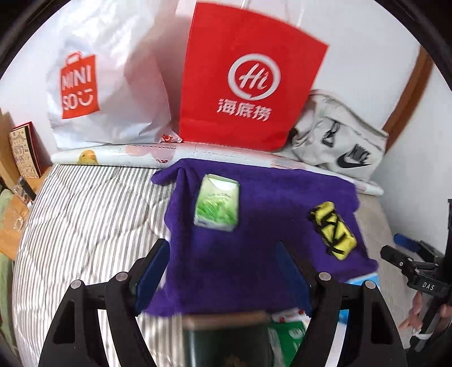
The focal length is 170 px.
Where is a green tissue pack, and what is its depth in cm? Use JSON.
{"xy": [217, 203], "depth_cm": 22.9}
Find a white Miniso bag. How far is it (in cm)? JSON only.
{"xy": [107, 92], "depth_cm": 16.3}
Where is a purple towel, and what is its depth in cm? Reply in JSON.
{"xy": [220, 272], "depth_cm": 19.7}
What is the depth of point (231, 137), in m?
0.33
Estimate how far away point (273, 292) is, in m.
0.18
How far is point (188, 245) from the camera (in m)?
0.20
